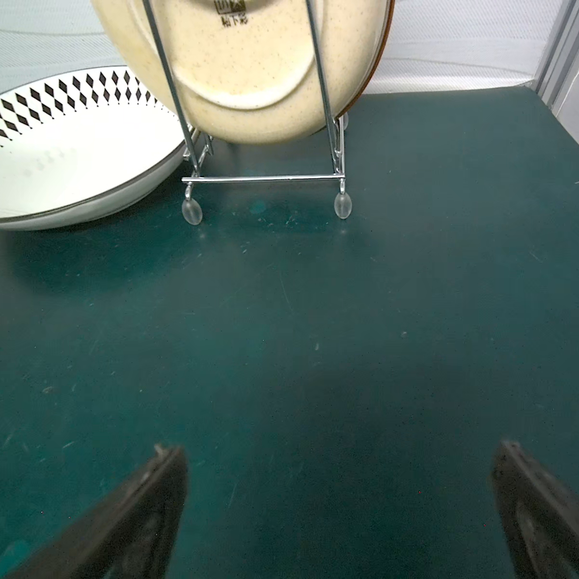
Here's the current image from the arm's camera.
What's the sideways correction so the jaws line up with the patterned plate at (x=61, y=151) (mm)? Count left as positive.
+267
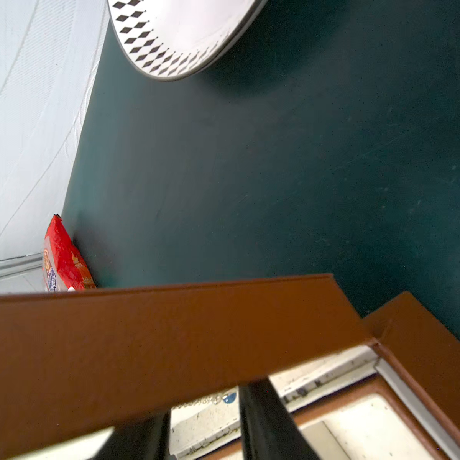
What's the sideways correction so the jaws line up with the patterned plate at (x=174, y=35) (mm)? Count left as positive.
+25
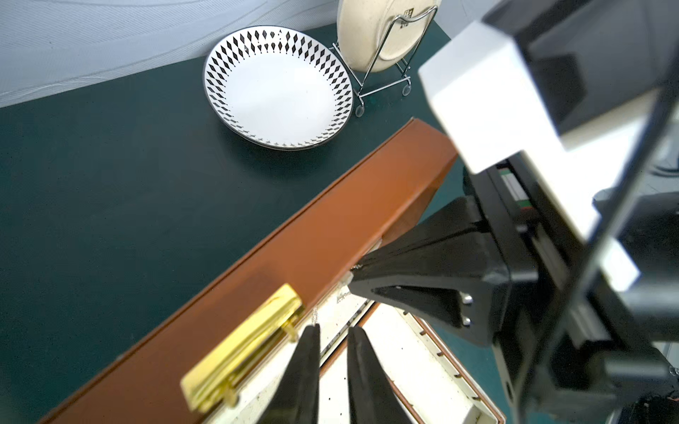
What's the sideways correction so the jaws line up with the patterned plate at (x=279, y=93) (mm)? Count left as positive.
+72
